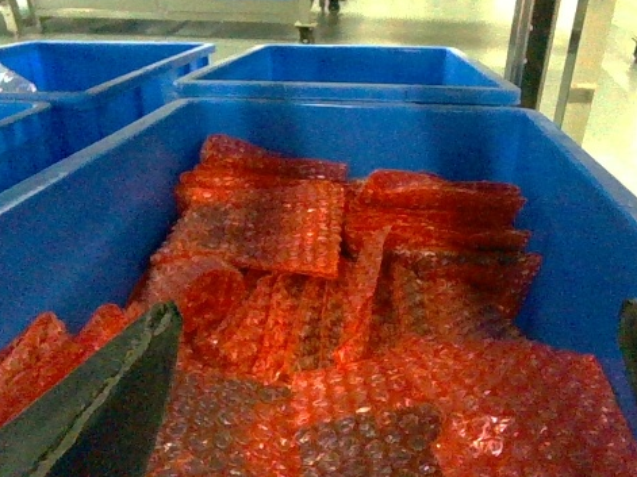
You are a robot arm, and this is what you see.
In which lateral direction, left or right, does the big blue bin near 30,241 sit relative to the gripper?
left
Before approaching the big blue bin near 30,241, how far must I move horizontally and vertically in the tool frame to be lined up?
left 183 millimetres, down 95 millimetres
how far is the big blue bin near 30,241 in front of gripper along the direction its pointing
163 millimetres
